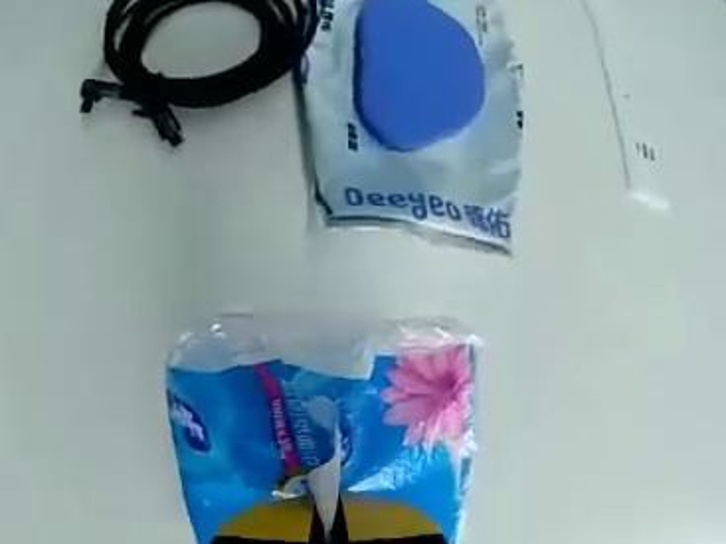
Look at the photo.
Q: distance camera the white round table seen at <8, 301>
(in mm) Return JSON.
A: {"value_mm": 157}
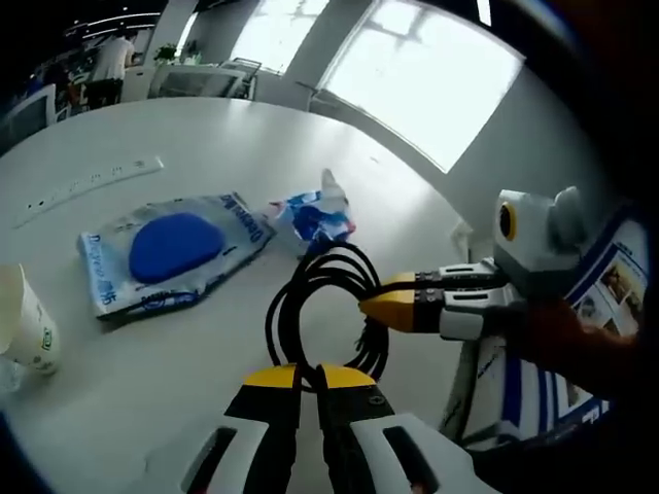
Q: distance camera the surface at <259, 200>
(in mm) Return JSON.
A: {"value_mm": 302}
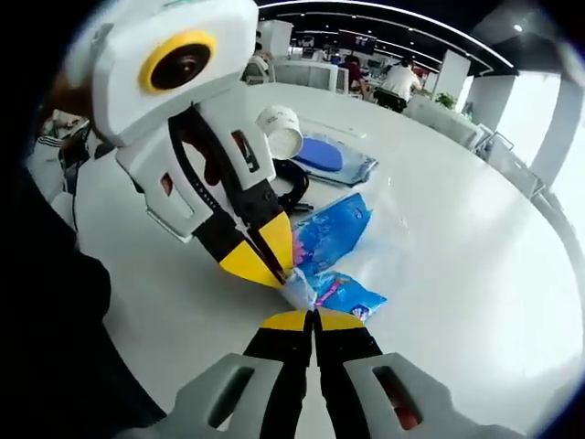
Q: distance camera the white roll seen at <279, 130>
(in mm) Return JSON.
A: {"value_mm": 239}
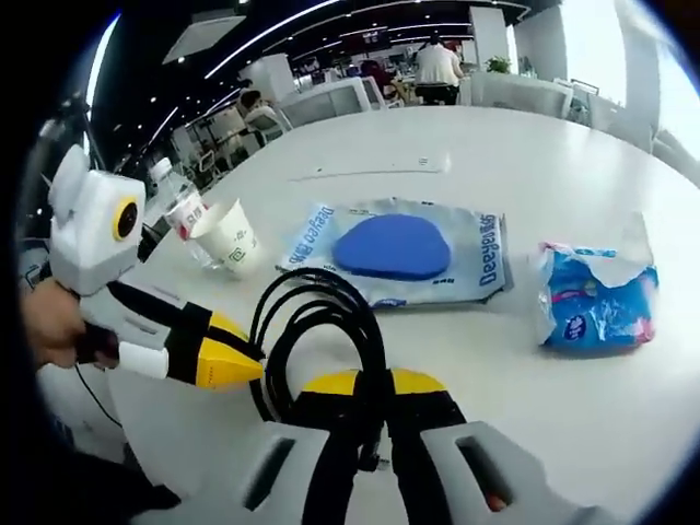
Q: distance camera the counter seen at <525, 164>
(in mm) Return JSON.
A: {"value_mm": 305}
